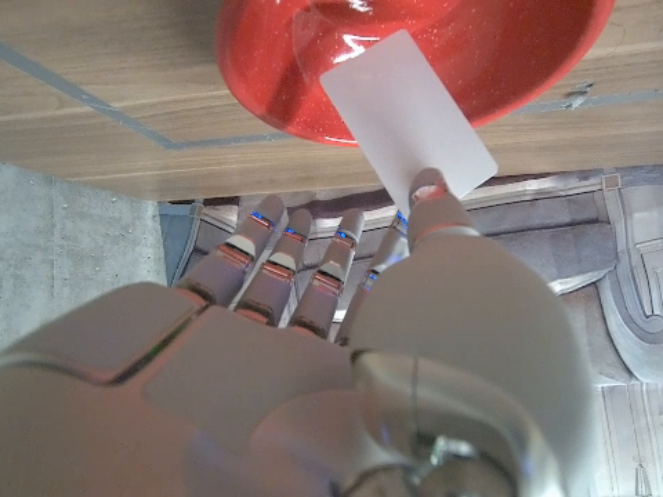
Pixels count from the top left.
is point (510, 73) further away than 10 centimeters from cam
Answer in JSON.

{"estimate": true}

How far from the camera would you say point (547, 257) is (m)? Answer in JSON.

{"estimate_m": 0.518}

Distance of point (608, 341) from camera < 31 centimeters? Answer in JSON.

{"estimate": false}

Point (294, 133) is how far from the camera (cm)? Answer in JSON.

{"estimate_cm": 20.2}

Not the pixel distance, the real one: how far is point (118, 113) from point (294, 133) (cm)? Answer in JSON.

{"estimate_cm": 19.5}

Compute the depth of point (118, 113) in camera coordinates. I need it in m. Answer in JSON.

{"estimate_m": 0.289}

